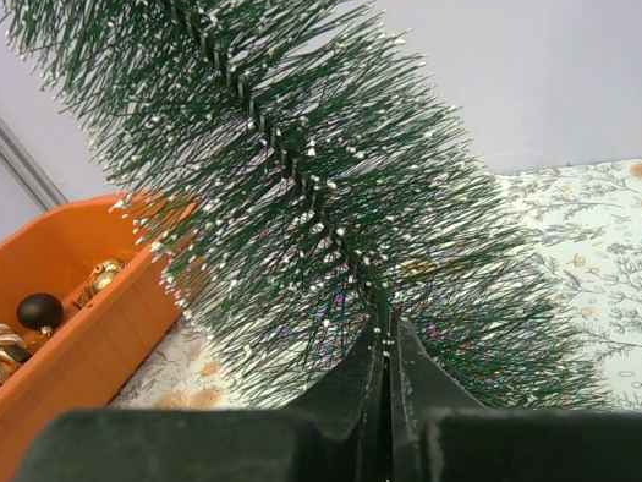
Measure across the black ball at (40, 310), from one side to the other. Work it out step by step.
Actual span: about 4.4 cm
Edges: (40, 294), (40, 329)
Apparent span = 329 - 294 = 35 px
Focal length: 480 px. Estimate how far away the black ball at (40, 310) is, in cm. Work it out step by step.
Distance = focal length * actual span / apparent span = 480 * 4.4 / 35 = 60.3 cm
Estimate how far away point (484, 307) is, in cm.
14.6
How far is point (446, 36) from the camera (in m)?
0.52
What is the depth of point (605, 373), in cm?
36.4
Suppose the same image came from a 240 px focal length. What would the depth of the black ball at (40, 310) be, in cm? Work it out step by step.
Distance = focal length * actual span / apparent span = 240 * 4.4 / 35 = 30.2 cm
